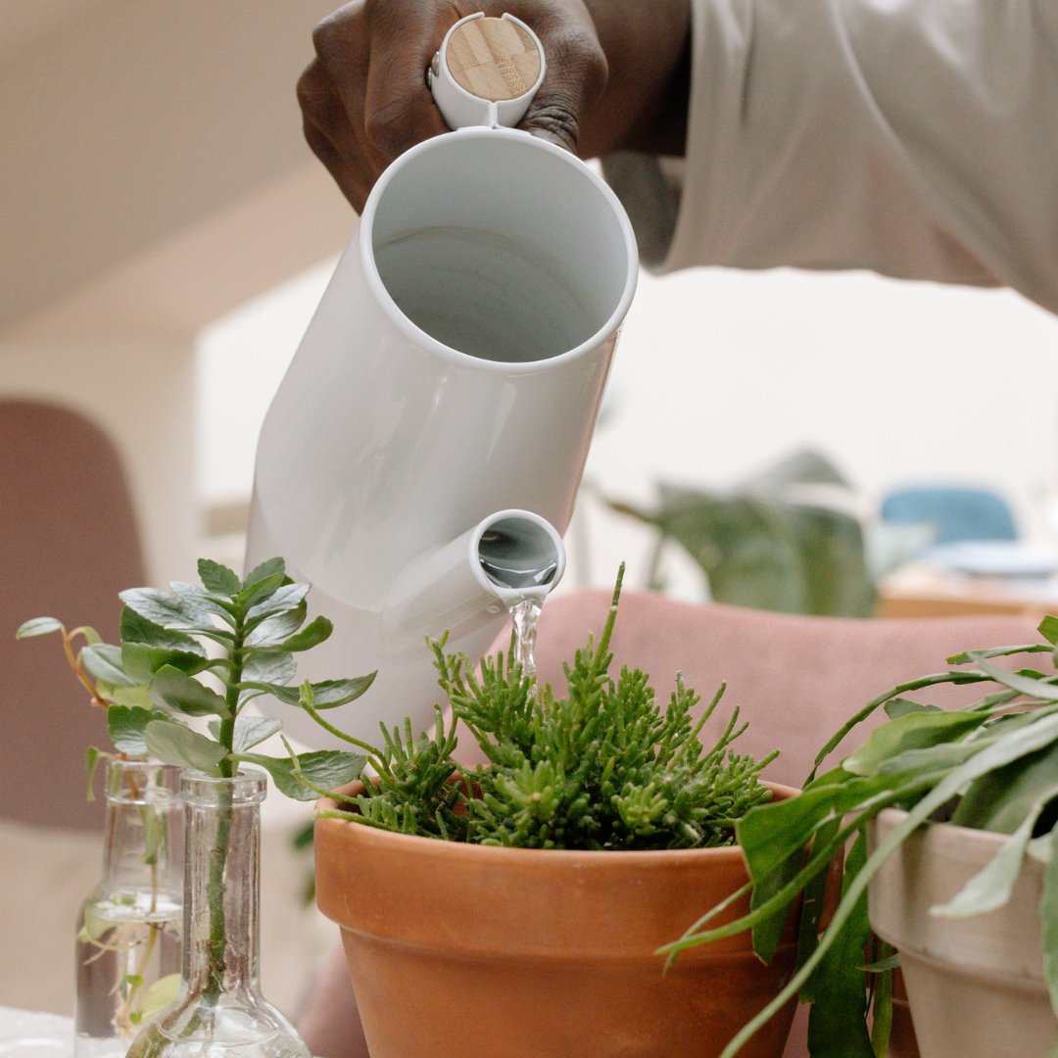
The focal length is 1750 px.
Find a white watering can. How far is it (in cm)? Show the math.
Position in the image: (442, 391)
Edges: (336, 745), (538, 41)
Span in pixels = √((538 - 336)² + (745 - 41)²) = 732 px
True span ≈ 29.5 cm
Depth = focal length · true span / span in pixels = 1750 · 29.5 / 732 = 70.5 cm
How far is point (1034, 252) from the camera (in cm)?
111.2
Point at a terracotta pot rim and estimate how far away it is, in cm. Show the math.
Position in the image: (530, 856)
Edges: (318, 822), (738, 851)
Span in pixels = √((738 - 318)² + (851 - 822)²) = 421 px
True span ≈ 13.6 cm
Depth = focal length · true span / span in pixels = 1750 · 13.6 / 421 = 56.5 cm
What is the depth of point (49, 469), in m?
2.033
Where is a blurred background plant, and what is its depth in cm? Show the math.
Position in the image: (769, 540)
Edges: (600, 498), (880, 571)
Span in pixels = √((880 - 600)² + (571 - 498)²) = 289 px
True span ≈ 33.6 cm
Depth = focal length · true span / span in pixels = 1750 · 33.6 / 289 = 203.5 cm
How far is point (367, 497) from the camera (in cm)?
69.3
